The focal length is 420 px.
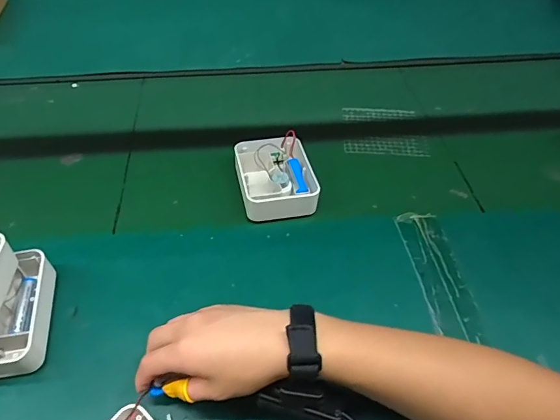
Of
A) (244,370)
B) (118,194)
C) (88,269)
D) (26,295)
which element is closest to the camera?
(244,370)

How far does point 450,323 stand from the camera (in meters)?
0.476

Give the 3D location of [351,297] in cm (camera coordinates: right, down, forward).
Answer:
(8.2, 10.1, 49.7)

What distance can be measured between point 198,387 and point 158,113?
1.680 feet

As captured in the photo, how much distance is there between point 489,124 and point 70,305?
0.758 metres

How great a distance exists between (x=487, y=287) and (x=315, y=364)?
27.5cm

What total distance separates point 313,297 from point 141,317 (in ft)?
0.653

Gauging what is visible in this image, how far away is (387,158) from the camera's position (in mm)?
681

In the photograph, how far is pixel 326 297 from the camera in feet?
1.623

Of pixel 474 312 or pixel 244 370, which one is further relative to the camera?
pixel 474 312

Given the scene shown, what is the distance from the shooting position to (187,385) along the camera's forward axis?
358 mm

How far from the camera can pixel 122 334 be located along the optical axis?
1.498 ft

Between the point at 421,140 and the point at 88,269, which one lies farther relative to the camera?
the point at 421,140

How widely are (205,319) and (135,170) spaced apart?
1.129 feet

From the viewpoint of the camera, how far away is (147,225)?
21.71 inches

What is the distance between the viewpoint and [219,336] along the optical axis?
33.6 cm

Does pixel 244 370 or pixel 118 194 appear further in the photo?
pixel 118 194

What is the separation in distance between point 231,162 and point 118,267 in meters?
0.234

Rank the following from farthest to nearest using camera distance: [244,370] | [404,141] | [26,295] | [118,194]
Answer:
1. [404,141]
2. [118,194]
3. [26,295]
4. [244,370]

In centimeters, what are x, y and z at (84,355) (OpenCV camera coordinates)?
(-21.2, 15.8, 43.9)

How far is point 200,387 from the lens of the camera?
351 mm

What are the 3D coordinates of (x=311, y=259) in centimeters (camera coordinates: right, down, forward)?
(3.9, 6.2, 52.6)

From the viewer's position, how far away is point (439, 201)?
614 mm
